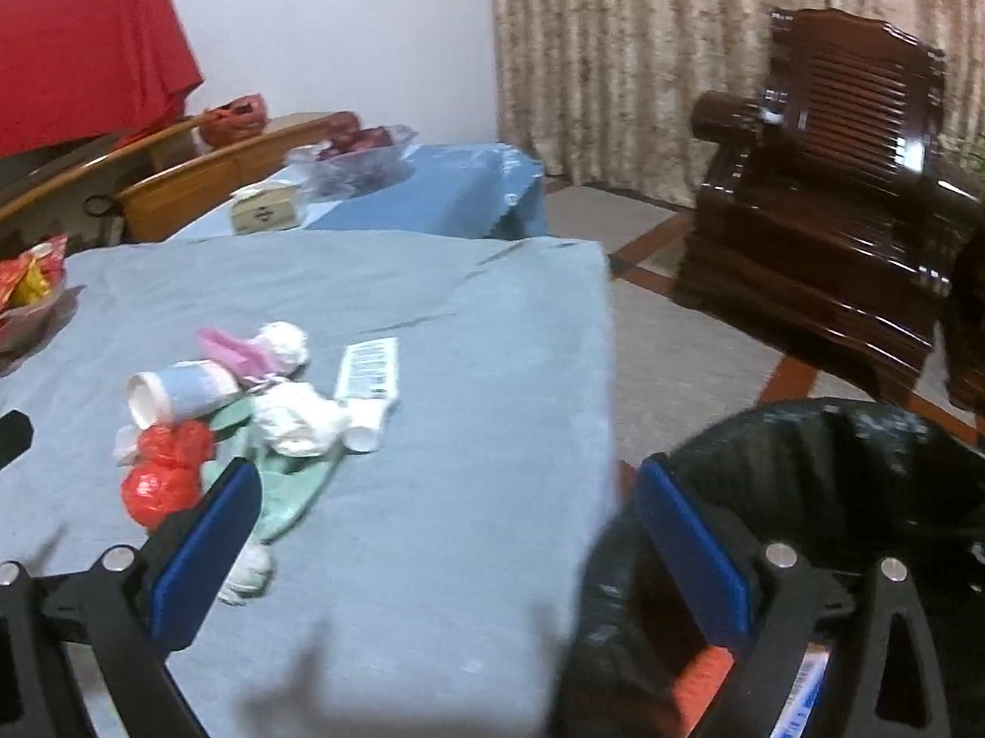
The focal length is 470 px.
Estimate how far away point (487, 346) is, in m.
0.40
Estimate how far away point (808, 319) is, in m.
0.94
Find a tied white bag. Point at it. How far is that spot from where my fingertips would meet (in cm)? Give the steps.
Where the fingertips would meet: pixel (452, 455), depth ≈ 12.9 cm
Tied white bag: pixel (297, 423), depth ≈ 27.5 cm
Forward = object depth - fingertip depth = 27.5 - 12.9 = 14.6 cm
Right of the fingertips ≈ -9.4 cm
Down from the fingertips ≈ 2.3 cm
Straight-line distance = √(forward² + right² + down²) = √(14.6² + (-9.4)² + 2.3²) = 17.5 cm
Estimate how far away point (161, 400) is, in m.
0.29
